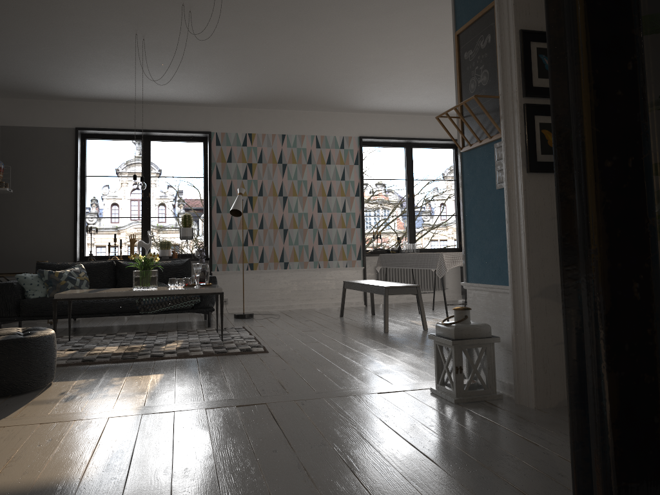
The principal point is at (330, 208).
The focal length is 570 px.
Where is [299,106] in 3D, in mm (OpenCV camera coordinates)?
(-455, -1513, 8471)

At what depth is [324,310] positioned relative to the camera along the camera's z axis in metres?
8.10

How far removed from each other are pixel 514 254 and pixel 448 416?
2.88 feet

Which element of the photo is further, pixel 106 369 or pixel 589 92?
pixel 106 369

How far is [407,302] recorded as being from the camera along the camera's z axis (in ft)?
30.0

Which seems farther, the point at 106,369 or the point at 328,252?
the point at 328,252

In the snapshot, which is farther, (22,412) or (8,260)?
(8,260)

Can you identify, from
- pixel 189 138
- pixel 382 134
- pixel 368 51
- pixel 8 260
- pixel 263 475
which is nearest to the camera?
pixel 263 475

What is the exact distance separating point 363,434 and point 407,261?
430 centimetres

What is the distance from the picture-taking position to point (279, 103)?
8267 mm

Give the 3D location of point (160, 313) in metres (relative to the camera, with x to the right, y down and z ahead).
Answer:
(-1.89, 1.17, 6.34)

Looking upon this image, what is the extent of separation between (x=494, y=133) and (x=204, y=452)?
2203mm

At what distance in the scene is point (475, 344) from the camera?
3032 millimetres

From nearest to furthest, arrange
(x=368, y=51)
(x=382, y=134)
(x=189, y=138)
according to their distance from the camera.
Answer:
(x=368, y=51)
(x=189, y=138)
(x=382, y=134)

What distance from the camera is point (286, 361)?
4264mm

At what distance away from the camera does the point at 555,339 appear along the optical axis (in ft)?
9.44

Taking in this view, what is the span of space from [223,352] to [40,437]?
6.99 ft

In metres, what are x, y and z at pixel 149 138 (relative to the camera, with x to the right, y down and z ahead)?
(-2.62, -1.01, 8.30)

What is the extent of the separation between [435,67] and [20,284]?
530 cm

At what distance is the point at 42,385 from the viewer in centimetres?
351

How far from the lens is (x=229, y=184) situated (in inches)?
328

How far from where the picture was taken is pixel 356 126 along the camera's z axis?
29.3ft

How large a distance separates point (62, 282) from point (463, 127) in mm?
4872
